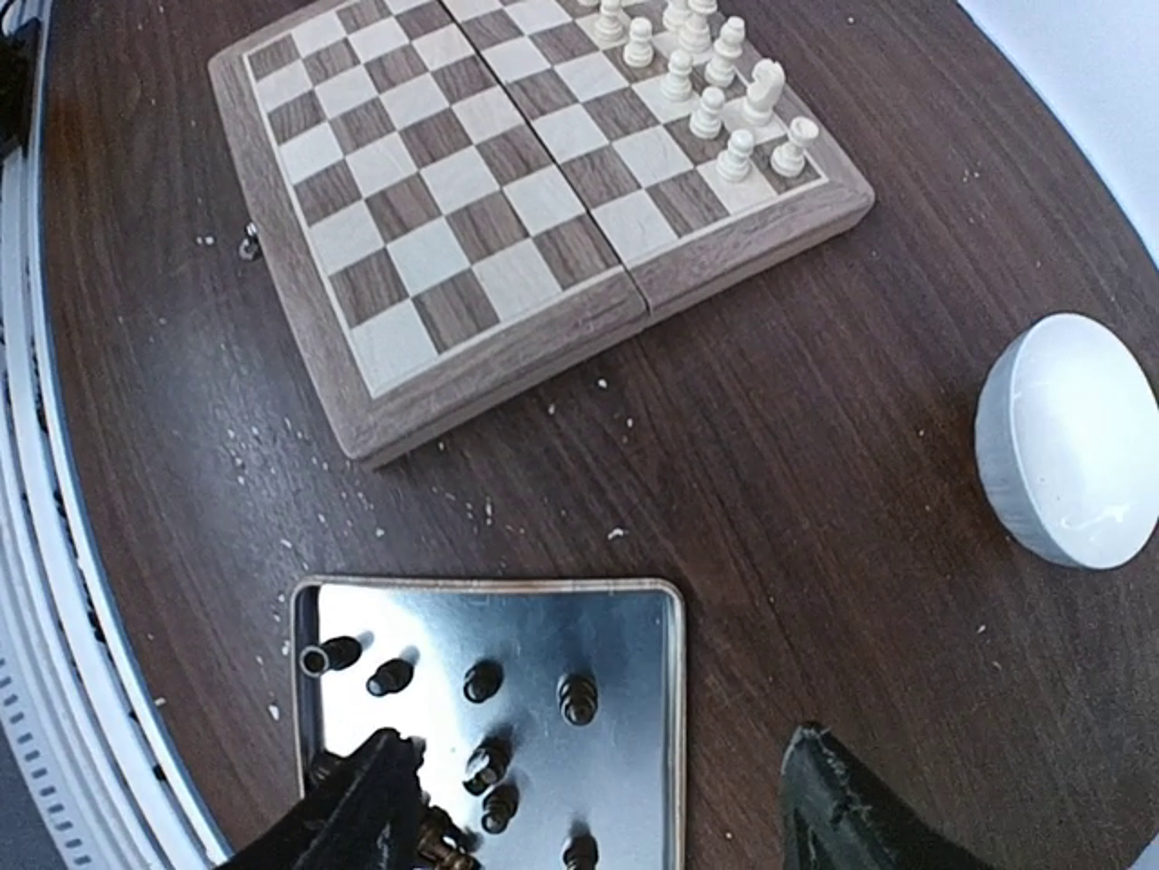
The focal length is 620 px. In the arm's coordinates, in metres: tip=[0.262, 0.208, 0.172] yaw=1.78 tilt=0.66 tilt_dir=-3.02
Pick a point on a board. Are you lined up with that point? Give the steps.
Board: pixel (480, 194)
Where the gripper would land, going straight down: (573, 653)
Offset right in the picture: about -0.042 m
Offset up in the picture: about 0.202 m
Picture right, in the arm's axes = (cos(yaw), sin(yaw)) = (cos(1.78), sin(1.78)) = (-0.208, 0.978)
Picture up, in the arm's axes = (-sin(yaw), cos(yaw)) = (-0.978, -0.208)
Move = offset right * picture right + offset up * picture up = -0.042 * (-0.208, 0.978) + 0.202 * (-0.978, -0.208) = (-0.189, -0.083) m
Goal = tip + move = (0.262, 0.208) + (-0.189, -0.083) = (0.073, 0.125) m
Distance to move = sqrt((-0.189)^2 + (-0.083)^2) = 0.206 m
Lined up (within 0.02 m)? 0.206 >= 0.02, so no
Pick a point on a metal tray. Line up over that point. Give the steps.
Metal tray: pixel (605, 778)
Where the gripper would land, going straight down: (573, 653)
Offset right in the picture: about 0.013 m
Offset up in the picture: about -0.058 m
Picture right, in the arm's axes = (cos(yaw), sin(yaw)) = (cos(1.78), sin(1.78)) = (-0.208, 0.978)
Picture up, in the arm's axes = (-sin(yaw), cos(yaw)) = (-0.978, -0.208)
Move = offset right * picture right + offset up * picture up = 0.013 * (-0.208, 0.978) + (-0.058) * (-0.978, -0.208) = (0.054, 0.025) m
Goal = tip + move = (0.262, 0.208) + (0.054, 0.025) = (0.316, 0.233) m
Distance to move = sqrt(0.054^2 + 0.025^2) = 0.060 m
Lined up before the move (within 0.02 m)? 0.060 >= 0.02, so no
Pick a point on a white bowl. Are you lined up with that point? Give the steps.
White bowl: pixel (1069, 415)
Where the gripper would land, going straight down: (573, 653)
Offset right in the picture: about 0.257 m
Offset up in the picture: about 0.097 m
Picture right, in the arm's axes = (cos(yaw), sin(yaw)) = (cos(1.78), sin(1.78)) = (-0.208, 0.978)
Picture up, in the arm's axes = (-sin(yaw), cos(yaw)) = (-0.978, -0.208)
Move = offset right * picture right + offset up * picture up = 0.257 * (-0.208, 0.978) + 0.097 * (-0.978, -0.208) = (-0.148, 0.231) m
Goal = tip + move = (0.262, 0.208) + (-0.148, 0.231) = (0.114, 0.439) m
Distance to move = sqrt((-0.148)^2 + 0.231^2) = 0.274 m
Lined up (within 0.02 m)? 0.274 >= 0.02, so no
